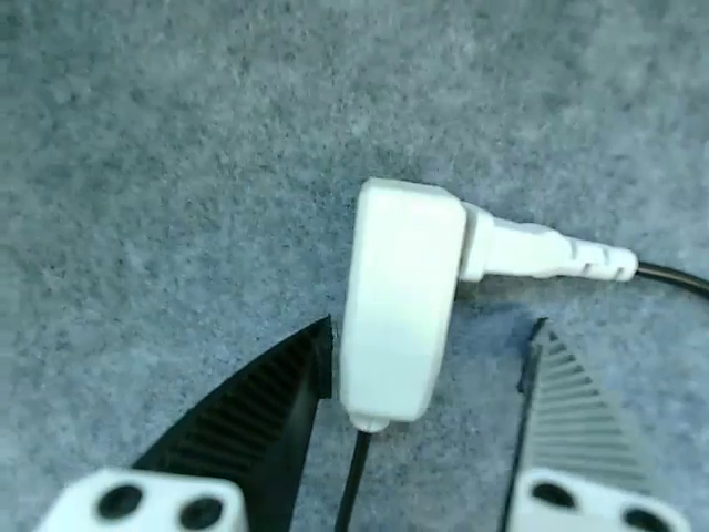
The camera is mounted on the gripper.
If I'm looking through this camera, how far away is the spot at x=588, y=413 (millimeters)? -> 92 millimeters.
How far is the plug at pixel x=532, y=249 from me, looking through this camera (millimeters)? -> 101 millimeters.
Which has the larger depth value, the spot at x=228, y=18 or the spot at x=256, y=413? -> The spot at x=228, y=18.
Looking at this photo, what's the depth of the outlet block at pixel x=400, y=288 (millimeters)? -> 96 millimeters.
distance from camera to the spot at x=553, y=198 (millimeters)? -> 115 millimeters.
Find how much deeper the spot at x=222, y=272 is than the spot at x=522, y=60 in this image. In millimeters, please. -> 23 millimeters.
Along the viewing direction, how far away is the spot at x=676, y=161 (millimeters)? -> 108 millimeters.
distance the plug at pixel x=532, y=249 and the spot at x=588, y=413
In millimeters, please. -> 32 millimeters.
